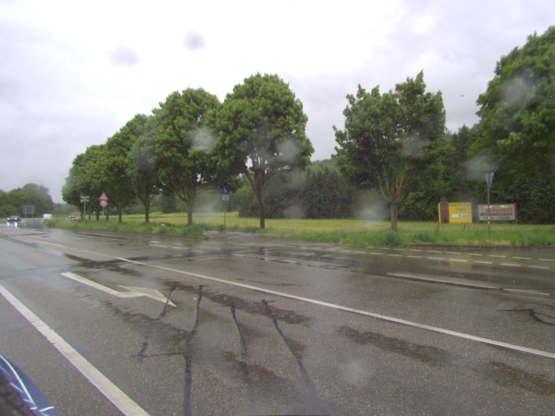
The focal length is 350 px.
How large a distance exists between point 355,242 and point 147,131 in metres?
22.3

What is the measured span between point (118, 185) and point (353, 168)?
32365 mm

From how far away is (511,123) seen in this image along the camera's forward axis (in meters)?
18.4

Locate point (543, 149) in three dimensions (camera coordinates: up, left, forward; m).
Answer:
(3.33, -15.55, 19.52)

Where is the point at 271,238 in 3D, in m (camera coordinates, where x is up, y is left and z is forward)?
(-1.69, 0.35, 19.64)

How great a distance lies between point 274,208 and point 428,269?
53.6 m

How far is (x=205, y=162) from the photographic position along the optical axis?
91.6 ft

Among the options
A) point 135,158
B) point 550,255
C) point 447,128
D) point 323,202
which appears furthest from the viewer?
point 323,202

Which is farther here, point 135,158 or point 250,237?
point 135,158

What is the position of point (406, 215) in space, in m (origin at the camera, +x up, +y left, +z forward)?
(-0.90, -16.47, 43.60)

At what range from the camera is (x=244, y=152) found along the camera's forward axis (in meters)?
22.0

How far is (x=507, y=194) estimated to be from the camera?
37634mm

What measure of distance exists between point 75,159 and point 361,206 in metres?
48.9

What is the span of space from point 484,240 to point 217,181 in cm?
2091

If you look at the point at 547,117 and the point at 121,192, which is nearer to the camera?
the point at 547,117

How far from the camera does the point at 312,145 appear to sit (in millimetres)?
23786

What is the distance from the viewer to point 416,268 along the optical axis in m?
14.9

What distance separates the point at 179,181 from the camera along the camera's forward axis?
103 feet

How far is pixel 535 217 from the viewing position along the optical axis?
3472 cm

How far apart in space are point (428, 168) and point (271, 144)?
9.98 m

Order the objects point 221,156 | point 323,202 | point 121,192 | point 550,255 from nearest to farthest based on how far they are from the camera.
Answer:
point 550,255 → point 221,156 → point 121,192 → point 323,202

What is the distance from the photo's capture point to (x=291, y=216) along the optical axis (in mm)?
63463

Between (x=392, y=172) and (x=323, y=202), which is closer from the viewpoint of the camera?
(x=392, y=172)
